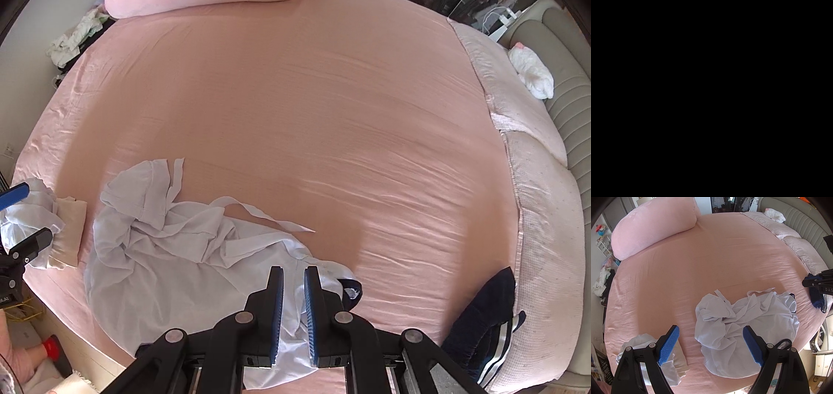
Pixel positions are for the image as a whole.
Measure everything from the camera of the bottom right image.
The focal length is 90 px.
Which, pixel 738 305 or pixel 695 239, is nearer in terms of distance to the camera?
pixel 738 305

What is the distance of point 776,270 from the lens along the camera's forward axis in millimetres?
346

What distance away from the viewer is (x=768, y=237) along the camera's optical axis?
0.479 metres

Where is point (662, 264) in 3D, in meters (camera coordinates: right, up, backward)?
(-0.253, 0.188, -0.419)

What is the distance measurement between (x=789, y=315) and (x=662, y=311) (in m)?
0.474

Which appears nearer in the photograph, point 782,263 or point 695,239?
point 782,263

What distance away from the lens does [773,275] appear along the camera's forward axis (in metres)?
0.332

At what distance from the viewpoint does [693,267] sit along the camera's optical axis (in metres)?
0.384

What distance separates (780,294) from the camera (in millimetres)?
295

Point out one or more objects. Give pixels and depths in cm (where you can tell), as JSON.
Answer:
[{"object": "pink bolster", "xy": [654, 227]}, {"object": "floor", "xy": [806, 361]}, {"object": "crumpled white garment", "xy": [742, 318], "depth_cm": 27.5}, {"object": "pink bed sheet", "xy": [704, 265], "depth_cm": 38.2}, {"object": "grey headboard", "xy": [803, 216]}]

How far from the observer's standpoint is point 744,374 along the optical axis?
18.3 cm

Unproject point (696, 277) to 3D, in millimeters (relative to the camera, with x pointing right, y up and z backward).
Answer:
(-56, 91, -360)

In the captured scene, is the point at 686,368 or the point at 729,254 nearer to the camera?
the point at 686,368

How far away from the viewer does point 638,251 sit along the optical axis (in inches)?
20.40

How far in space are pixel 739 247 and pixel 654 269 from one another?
18.32 inches

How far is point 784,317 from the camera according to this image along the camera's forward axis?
251mm

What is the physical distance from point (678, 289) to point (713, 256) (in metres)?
0.219

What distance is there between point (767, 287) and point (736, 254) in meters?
0.217
